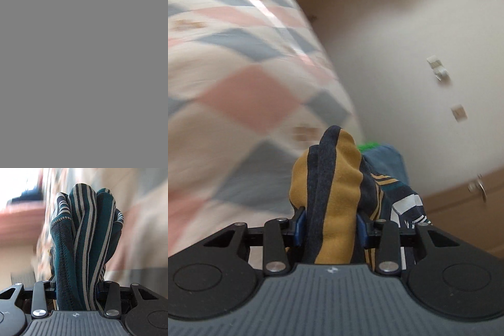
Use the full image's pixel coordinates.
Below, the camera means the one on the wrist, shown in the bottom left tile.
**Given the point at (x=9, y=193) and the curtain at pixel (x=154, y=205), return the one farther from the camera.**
the point at (x=9, y=193)

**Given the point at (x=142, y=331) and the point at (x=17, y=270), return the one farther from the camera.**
the point at (x=17, y=270)

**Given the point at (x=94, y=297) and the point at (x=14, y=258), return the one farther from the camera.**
the point at (x=14, y=258)

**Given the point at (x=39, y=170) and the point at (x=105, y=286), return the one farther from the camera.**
the point at (x=39, y=170)

